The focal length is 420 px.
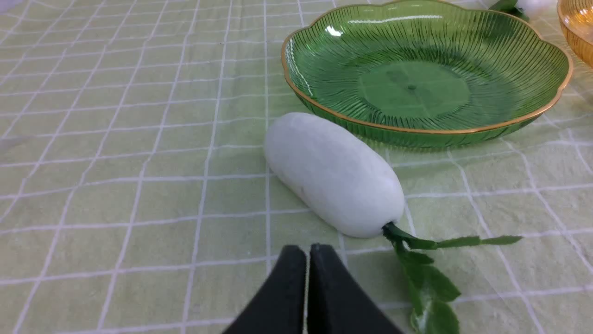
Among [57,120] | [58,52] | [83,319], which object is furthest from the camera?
[58,52]

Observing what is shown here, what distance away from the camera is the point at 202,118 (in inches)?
15.20

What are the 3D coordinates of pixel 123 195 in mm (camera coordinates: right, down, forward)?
(-131, 17, 313)

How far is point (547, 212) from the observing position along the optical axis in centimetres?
28.1

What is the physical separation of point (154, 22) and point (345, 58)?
0.908ft

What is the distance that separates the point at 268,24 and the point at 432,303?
1.351ft

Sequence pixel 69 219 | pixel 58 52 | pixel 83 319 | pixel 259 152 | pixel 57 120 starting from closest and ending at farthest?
pixel 83 319 → pixel 69 219 → pixel 259 152 → pixel 57 120 → pixel 58 52

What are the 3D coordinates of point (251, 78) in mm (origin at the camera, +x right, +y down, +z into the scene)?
(-49, -98, 437)

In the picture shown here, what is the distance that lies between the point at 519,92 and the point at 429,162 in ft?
0.42

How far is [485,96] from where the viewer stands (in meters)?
0.39

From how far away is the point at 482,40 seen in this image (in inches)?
16.95

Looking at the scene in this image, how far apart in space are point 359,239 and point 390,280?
0.112 ft

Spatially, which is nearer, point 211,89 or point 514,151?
point 514,151

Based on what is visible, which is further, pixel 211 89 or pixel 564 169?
pixel 211 89

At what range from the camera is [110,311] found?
0.24 m

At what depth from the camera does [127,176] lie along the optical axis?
329 mm

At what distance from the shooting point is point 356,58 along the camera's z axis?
441 mm

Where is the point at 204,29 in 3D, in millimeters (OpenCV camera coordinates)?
(-119, -180, 530)

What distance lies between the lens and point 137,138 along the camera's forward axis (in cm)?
36.8

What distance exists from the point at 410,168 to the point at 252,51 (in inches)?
9.99

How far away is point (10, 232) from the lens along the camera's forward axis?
0.955 ft

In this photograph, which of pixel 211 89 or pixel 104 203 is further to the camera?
pixel 211 89

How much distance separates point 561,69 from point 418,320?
0.830 ft
